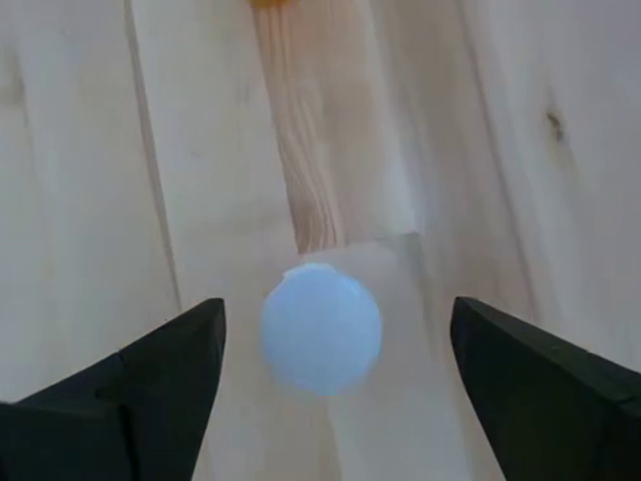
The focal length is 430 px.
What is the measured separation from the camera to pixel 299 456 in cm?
14.6

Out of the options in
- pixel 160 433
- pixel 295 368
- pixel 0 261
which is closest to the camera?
pixel 160 433

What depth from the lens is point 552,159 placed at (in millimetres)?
160

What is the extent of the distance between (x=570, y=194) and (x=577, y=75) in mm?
45

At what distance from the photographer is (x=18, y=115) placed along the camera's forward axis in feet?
0.500

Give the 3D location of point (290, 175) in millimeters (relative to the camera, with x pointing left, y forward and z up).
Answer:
(11, 155, 23)

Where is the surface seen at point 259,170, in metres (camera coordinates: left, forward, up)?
(0.022, 0.155, 0.025)

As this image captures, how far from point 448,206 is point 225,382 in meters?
0.100

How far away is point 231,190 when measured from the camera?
154 mm

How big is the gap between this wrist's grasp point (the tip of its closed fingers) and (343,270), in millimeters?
44

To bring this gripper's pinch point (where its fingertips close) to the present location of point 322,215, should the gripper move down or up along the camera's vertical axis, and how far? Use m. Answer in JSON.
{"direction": "up", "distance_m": 0.028}

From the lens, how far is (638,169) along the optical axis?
16.1 centimetres

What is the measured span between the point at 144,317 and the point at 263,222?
0.053 m

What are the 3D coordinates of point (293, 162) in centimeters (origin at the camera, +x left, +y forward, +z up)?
(1.0, 15.5, 2.8)

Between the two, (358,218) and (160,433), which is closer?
(160,433)

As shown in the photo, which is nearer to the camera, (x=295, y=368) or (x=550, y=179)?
(x=295, y=368)

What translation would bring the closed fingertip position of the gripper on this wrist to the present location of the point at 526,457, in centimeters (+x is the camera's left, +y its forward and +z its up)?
(-3.1, -3.1, -2.0)

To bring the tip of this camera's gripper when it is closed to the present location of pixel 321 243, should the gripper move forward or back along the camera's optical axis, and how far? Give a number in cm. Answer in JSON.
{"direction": "forward", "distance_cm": 4.4}

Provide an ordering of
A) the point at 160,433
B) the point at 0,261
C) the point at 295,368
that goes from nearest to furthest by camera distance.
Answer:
the point at 160,433
the point at 295,368
the point at 0,261

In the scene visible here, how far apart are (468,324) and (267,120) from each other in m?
0.100

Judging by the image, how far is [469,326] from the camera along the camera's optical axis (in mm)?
97

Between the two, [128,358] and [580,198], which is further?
[580,198]

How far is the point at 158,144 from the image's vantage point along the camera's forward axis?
0.154 metres

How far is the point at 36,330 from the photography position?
0.146 meters

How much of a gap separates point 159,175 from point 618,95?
17.1 centimetres

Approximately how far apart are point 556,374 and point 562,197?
108 mm

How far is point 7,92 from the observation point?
15.3 cm
